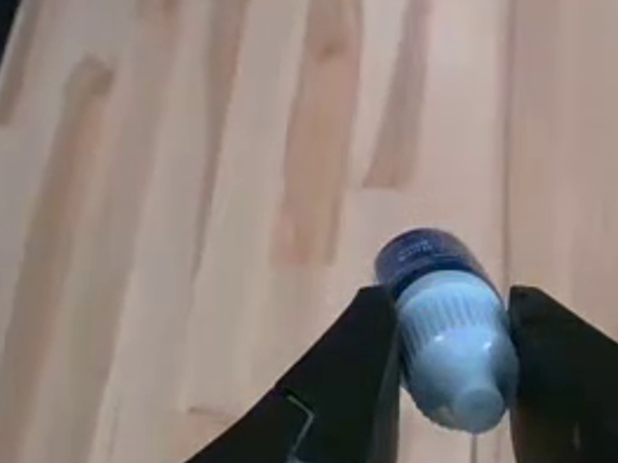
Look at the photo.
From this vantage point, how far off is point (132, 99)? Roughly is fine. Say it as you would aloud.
fifty-five centimetres
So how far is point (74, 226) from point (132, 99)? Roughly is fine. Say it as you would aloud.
ten centimetres
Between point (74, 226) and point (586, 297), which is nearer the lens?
point (586, 297)
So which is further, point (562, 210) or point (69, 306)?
point (69, 306)
